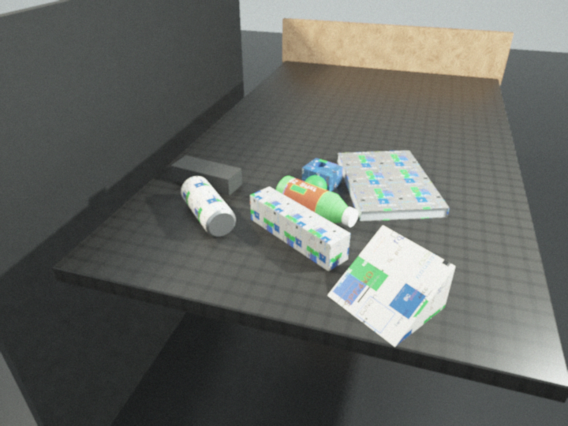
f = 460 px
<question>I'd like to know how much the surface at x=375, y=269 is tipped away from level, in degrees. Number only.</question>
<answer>34</answer>
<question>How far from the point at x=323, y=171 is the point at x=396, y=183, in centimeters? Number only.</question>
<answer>14</answer>
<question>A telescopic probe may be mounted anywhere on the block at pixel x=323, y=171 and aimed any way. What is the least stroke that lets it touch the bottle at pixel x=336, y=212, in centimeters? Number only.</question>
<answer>5</answer>
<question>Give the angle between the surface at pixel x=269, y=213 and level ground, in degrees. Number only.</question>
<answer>90</answer>
